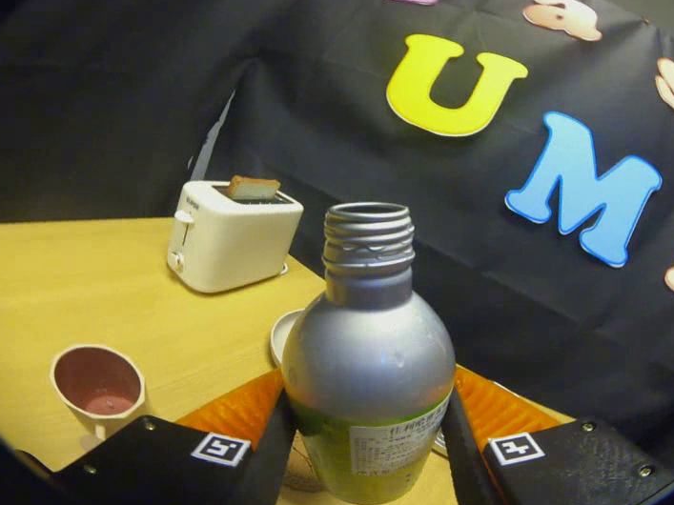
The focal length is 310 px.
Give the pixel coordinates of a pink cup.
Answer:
(99,385)

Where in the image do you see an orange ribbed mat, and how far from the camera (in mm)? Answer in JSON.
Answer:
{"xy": [510, 409], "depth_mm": 88}

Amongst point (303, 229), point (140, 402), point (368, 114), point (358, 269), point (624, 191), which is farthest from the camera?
point (303, 229)

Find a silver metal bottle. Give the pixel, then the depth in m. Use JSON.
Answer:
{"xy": [368, 356], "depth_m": 0.088}

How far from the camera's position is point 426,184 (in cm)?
66.0

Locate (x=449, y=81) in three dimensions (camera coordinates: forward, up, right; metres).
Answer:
(0.605, 0.470, 0.256)

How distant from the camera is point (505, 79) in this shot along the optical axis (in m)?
0.54

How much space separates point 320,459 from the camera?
0.368 feet

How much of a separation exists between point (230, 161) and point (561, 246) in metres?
0.98

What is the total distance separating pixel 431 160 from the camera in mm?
649

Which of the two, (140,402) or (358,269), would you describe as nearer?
(358,269)

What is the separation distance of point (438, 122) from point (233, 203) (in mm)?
496

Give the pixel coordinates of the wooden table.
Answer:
[42,290]

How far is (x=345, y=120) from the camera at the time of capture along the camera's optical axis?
738 mm

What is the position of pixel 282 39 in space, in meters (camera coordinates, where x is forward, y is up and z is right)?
(0.807, 0.815, -0.212)

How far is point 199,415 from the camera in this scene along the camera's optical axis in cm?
9.3

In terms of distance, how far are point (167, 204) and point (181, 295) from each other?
68.6 cm

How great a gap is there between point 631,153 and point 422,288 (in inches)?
24.67

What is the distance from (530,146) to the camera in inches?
21.31

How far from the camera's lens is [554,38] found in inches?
17.99

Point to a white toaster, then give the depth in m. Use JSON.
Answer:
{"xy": [233, 237], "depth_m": 0.460}

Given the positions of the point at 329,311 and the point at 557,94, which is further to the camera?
the point at 557,94
